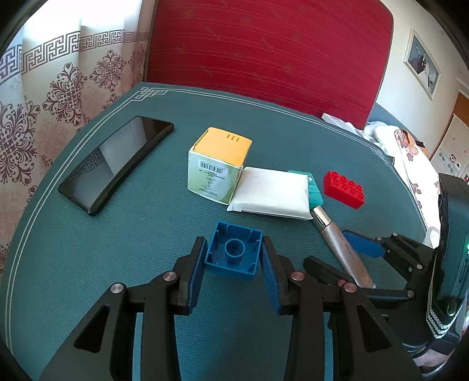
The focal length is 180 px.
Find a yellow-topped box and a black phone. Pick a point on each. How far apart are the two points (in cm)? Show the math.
Yellow-topped box: pixel (217, 156), depth ≈ 13.9 cm
Black phone: pixel (93, 180), depth ≈ 14.9 cm
Offset in the image plane ≈ 13.4 cm
Depth offset = 14.9 - 13.9 = 1.0 cm
Total distance = √(offset in the image plane² + depth offset²) = √(13.4² + 1.0²) = 13.4 cm
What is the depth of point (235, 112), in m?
0.317
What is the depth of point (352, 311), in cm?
4.8
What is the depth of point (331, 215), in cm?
19.6
